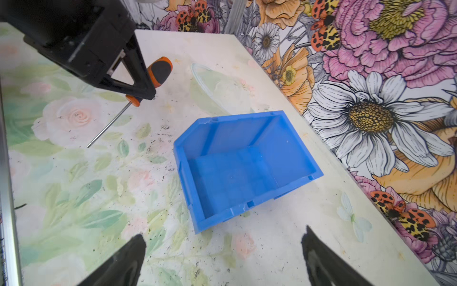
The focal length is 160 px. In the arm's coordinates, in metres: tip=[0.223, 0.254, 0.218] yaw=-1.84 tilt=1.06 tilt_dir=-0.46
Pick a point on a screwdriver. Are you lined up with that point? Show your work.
Screwdriver: pixel (159, 69)
Where the gripper would land if lowered vertically: (183, 252)
Error right in the image ≈ -0.075 m
Error up in the image ≈ 0.202 m
Image right, in the arm's axes = (cos(yaw), sin(yaw)) = (cos(-1.84), sin(-1.84)) = (-0.266, -0.964)
Image up, in the arm's axes = (-sin(yaw), cos(yaw)) = (0.964, -0.266)
Move = error right × image right + error up × image up = -0.075 × (-0.266, -0.964) + 0.202 × (0.964, -0.266) = (0.215, 0.019) m
Goal = tip + move = (0.223, 0.254) + (0.215, 0.019) = (0.438, 0.273) m
Length of the move = √(0.215² + 0.019²) = 0.216 m
Lined up (within 0.02 m)? 0.216 ≥ 0.02, so no
